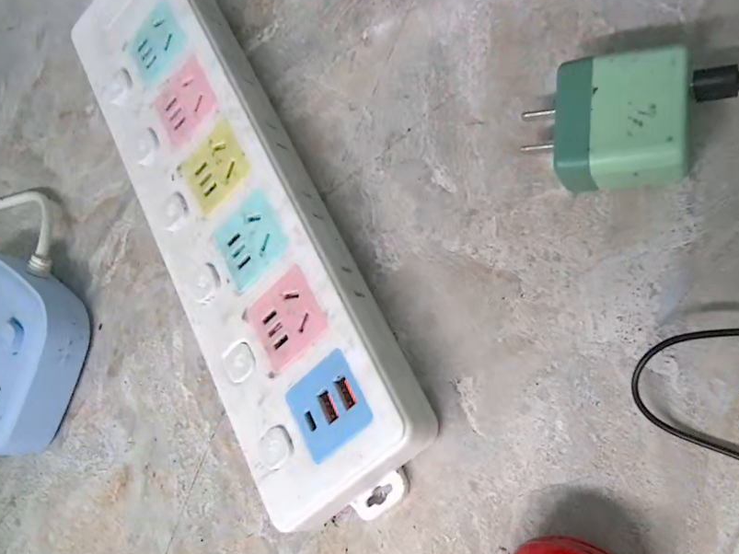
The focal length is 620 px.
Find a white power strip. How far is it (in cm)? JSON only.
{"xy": [325, 402], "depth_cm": 25.9}
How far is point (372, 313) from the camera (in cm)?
27.1
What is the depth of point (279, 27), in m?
0.327
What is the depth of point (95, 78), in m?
0.342
